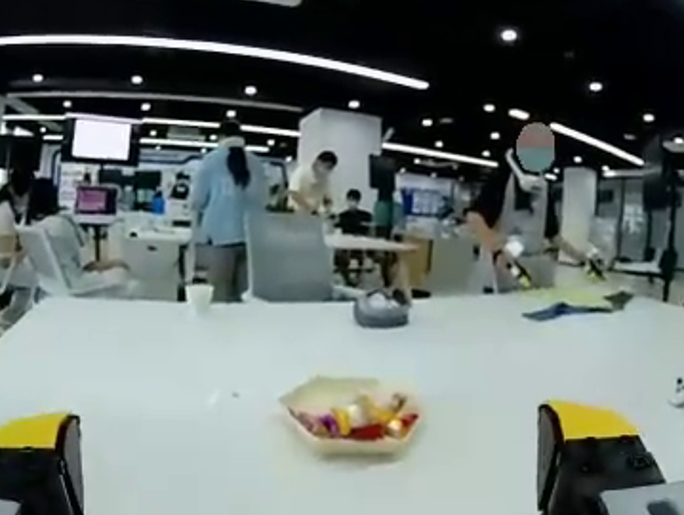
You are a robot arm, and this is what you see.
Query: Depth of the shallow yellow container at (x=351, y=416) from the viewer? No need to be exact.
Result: I'd say 0.5 m.
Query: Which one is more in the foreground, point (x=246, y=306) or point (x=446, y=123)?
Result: Point (x=246, y=306).
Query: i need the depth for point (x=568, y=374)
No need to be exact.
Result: Roughly 0.8 m from the viewpoint.
